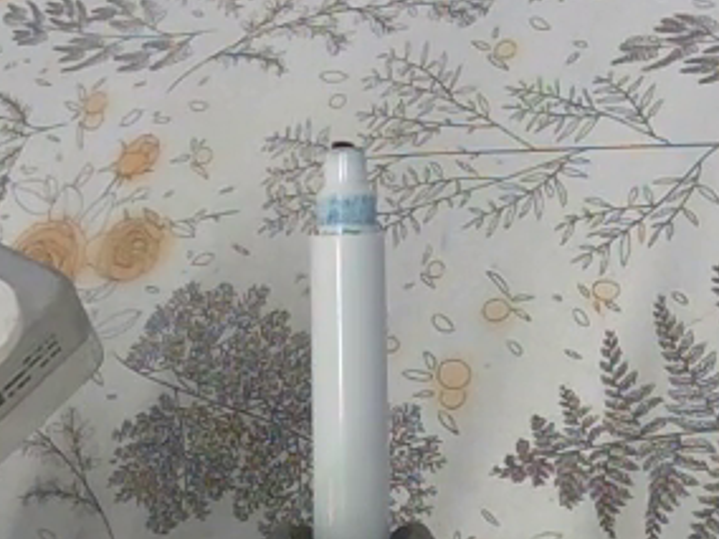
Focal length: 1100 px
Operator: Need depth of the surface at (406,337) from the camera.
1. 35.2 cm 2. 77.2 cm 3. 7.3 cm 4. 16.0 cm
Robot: 1
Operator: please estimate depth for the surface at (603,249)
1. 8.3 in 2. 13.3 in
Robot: 2
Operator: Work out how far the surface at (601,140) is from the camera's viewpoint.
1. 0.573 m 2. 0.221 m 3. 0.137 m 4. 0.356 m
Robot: 4
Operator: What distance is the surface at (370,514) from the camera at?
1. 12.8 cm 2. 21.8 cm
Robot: 1
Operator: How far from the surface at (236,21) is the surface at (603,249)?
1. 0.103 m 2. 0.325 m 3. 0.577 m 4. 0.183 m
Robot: 4
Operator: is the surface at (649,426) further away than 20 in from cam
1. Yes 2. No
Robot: 2
